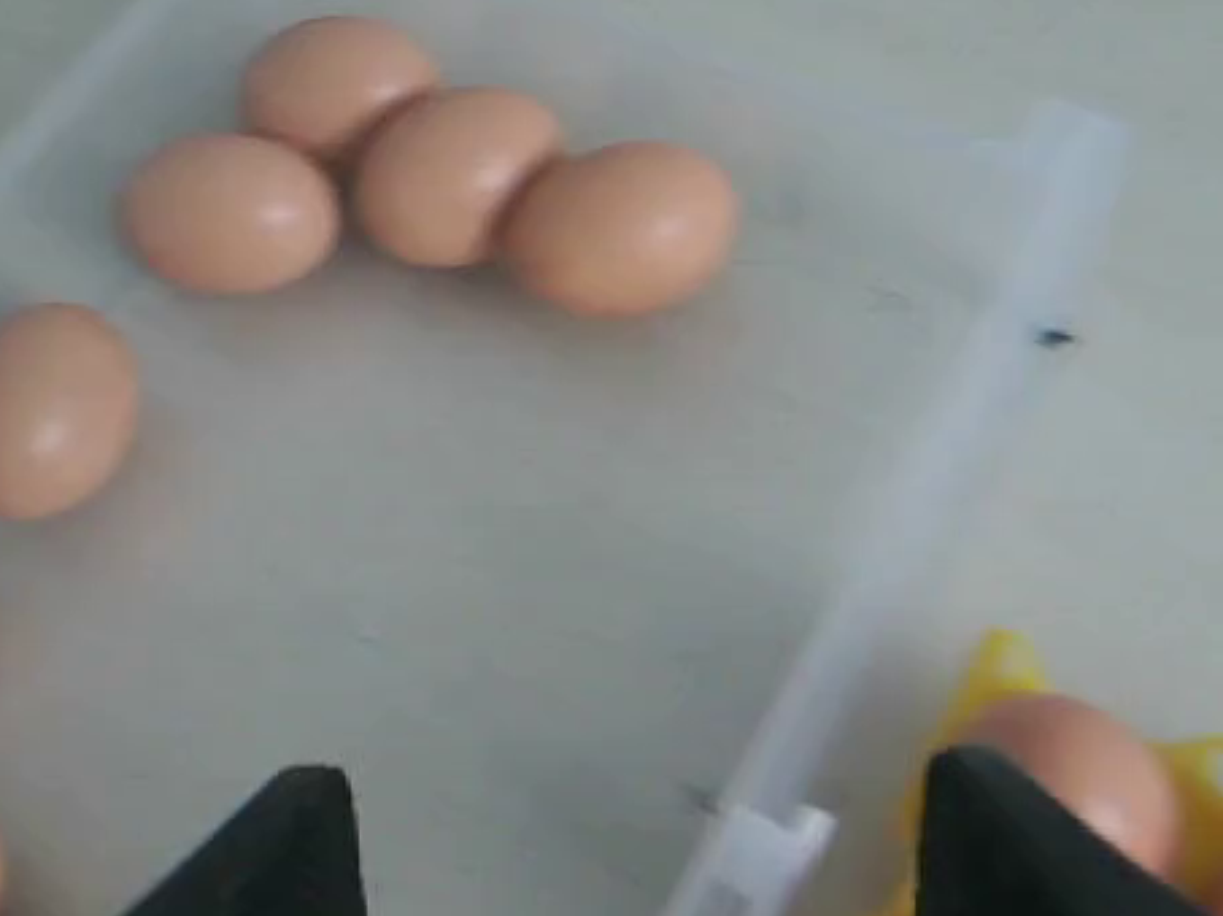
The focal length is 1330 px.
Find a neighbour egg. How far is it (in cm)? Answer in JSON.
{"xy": [44, 390], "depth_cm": 31.6}
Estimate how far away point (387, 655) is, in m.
0.322
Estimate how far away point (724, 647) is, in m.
0.314
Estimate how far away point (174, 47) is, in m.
0.422
